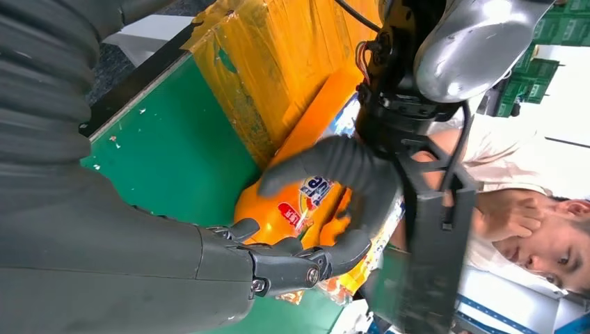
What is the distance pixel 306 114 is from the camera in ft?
1.046

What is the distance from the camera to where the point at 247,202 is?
0.286 meters

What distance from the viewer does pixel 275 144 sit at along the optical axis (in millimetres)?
310

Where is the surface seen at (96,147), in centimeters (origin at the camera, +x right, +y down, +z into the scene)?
(-12.2, -1.5, 18.3)

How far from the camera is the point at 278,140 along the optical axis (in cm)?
31.2

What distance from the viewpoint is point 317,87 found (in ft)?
1.107

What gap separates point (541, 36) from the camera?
9.003 feet

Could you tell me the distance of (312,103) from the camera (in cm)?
32.9

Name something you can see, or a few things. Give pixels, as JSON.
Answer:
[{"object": "green table", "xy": [181, 149]}, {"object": "orange bottle", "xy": [282, 209]}]

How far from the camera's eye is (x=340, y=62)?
0.356m

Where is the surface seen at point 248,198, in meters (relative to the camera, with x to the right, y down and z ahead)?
(-0.043, 0.026, 0.286)

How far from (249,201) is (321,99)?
0.135m
